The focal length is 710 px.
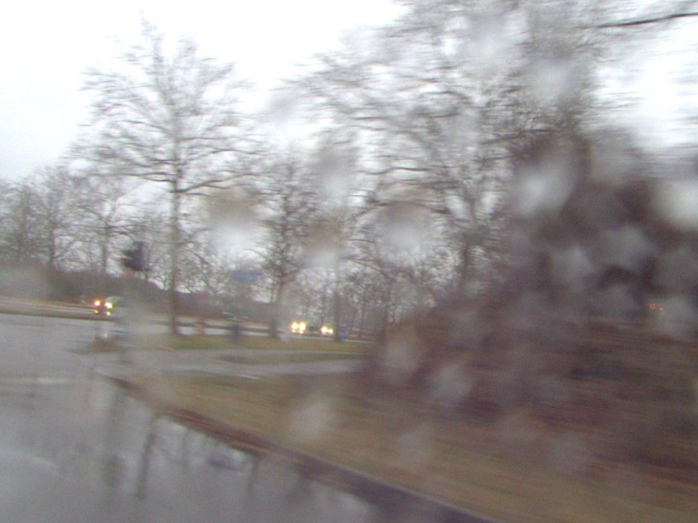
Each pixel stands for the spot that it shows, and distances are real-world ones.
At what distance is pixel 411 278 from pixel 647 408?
212ft

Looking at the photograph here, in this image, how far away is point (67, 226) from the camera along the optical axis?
5414 cm

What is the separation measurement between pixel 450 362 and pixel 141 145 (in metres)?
24.1

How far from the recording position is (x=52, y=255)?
243ft

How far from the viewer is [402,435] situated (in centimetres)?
934

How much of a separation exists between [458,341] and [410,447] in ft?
13.3

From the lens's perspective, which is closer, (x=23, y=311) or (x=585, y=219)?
(x=585, y=219)

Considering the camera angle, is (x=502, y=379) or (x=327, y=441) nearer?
(x=327, y=441)

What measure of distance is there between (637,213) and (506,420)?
18.4 feet

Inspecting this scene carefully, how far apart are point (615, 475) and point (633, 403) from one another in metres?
1.47

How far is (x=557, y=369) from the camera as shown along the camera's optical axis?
10.6 m

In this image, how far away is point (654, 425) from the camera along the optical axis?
25.9 ft

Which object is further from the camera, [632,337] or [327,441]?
[632,337]

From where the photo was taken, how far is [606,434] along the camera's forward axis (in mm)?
7967

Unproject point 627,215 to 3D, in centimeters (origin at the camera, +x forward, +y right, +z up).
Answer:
(1289, 517, 82)

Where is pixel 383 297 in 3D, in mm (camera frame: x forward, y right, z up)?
(77937, 3841, -3857)

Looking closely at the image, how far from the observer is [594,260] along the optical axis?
16.0m

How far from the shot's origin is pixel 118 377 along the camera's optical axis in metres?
14.7

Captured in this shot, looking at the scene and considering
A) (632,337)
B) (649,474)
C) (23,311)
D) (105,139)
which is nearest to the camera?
(649,474)

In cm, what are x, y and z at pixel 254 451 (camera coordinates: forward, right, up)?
(840, -113, -219)

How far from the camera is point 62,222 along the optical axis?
179 feet

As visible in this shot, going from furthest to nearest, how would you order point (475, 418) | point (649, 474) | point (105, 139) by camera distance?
point (105, 139), point (475, 418), point (649, 474)

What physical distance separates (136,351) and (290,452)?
15.4m
